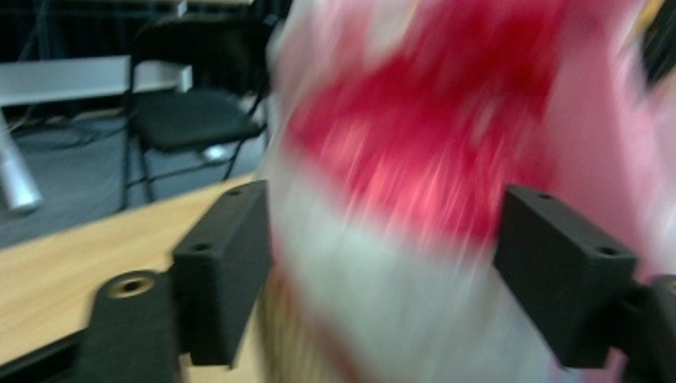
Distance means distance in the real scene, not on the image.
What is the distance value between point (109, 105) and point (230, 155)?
2.544 ft

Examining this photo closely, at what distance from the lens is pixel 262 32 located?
1120 millimetres

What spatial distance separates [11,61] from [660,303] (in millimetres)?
2167

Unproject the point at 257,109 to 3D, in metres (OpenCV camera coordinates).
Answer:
(-0.283, -0.288, 1.373)

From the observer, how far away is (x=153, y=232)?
1.759 feet

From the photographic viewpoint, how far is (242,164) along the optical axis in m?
1.843

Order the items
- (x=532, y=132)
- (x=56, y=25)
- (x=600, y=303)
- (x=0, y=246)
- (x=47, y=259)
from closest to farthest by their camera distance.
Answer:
(x=600, y=303), (x=532, y=132), (x=47, y=259), (x=0, y=246), (x=56, y=25)

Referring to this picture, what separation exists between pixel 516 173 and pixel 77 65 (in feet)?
6.574

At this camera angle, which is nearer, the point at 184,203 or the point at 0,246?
the point at 184,203

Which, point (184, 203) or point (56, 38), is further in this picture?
point (56, 38)

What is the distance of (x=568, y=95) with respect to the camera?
0.128 metres

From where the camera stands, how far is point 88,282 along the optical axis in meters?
0.451

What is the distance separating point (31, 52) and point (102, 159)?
512 millimetres

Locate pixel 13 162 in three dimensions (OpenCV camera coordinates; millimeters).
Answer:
(-1282, -112, 1555)

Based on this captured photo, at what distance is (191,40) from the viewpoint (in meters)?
1.007

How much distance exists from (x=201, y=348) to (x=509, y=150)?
11.2 centimetres

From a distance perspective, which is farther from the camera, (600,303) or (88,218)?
(88,218)

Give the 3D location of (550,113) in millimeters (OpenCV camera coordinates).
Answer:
(70, -26, 126)

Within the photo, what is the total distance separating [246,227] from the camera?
0.085 m

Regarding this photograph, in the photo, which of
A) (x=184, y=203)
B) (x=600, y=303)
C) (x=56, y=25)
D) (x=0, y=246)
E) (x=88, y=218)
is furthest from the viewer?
(x=56, y=25)

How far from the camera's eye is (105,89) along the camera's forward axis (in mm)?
1795

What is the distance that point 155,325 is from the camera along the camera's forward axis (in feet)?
0.194

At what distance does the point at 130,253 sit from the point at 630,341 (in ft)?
1.761
